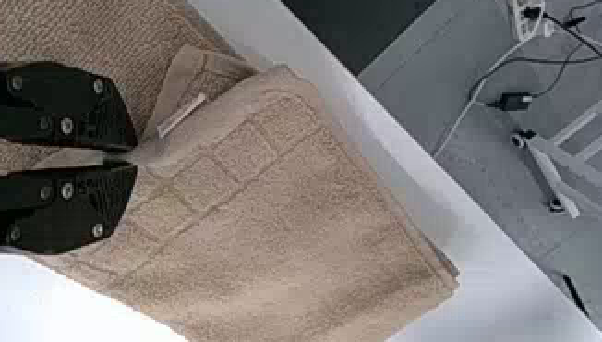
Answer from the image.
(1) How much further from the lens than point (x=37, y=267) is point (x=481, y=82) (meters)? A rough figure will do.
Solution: 1.00 m
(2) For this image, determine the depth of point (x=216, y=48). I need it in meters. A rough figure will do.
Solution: 0.19 m
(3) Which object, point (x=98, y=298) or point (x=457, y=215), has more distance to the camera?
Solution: Point (x=457, y=215)
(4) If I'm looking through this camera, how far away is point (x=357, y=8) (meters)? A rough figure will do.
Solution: 0.67 m
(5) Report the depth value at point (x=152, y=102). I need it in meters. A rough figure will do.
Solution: 0.19 m
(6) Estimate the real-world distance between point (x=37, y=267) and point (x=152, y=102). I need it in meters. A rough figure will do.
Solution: 0.13 m
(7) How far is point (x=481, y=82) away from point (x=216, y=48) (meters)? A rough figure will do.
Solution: 1.20 m
